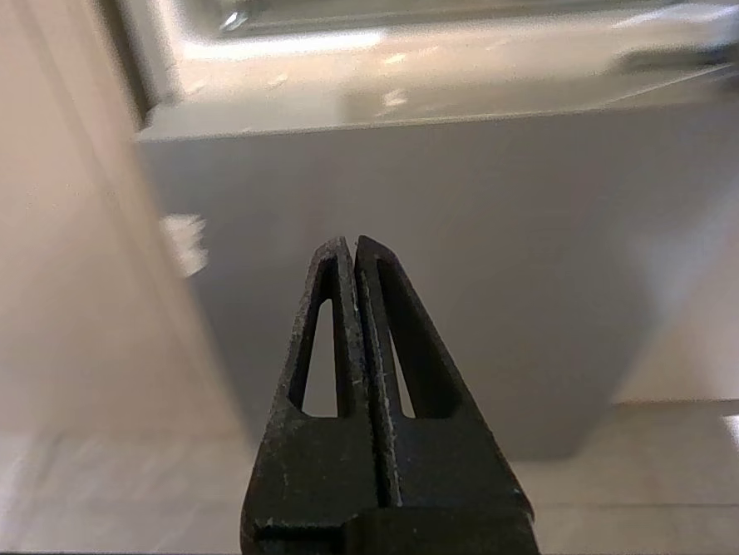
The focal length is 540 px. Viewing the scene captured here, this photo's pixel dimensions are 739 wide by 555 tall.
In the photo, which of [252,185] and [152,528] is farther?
[152,528]

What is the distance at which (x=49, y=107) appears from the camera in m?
0.562

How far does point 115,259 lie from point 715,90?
723mm

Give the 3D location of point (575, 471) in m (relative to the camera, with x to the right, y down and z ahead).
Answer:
(0.387, 0.368, 1.068)

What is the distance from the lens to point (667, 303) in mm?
728

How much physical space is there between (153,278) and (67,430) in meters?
0.594

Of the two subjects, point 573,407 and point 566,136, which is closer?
point 566,136

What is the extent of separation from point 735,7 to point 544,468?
825mm

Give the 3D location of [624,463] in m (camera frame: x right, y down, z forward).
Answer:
(0.481, 0.353, 1.079)

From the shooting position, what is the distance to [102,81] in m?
0.544

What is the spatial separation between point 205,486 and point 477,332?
681 millimetres

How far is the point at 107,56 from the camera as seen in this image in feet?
1.724

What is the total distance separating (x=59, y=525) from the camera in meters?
1.018

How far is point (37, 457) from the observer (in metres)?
1.120

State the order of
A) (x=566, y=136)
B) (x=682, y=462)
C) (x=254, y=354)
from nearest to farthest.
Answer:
(x=566, y=136)
(x=254, y=354)
(x=682, y=462)

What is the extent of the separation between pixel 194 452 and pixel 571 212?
89.9 cm

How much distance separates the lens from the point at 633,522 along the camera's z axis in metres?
1.010

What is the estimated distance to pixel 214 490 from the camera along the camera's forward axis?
1062 mm

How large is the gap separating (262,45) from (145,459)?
939mm

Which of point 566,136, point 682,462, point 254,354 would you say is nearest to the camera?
point 566,136

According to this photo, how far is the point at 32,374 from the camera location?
3.100ft

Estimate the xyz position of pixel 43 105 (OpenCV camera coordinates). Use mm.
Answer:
(-365, -193, 558)
